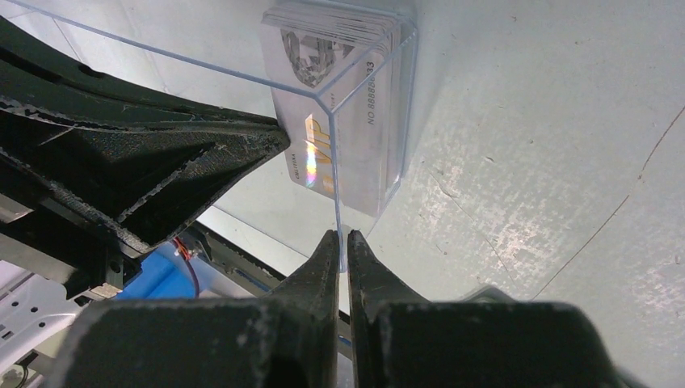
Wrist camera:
Depth reading at the point at 555,158, in centimeters? Leave out the unit.
Answer:
13.4
depth from camera for the point at 327,99
[centimeters] Leave out the unit.
Answer:
13.5
depth of the point at 63,321
[centimeters] Leave out the unit.
Answer:
38.2
How much distance separates the camera from the point at 640,191, in centimeters? Leave out the unit.
Answer:
12.5
Does the camera see the point at 657,99 from a shorter distance than the point at 359,163?
Answer:
yes
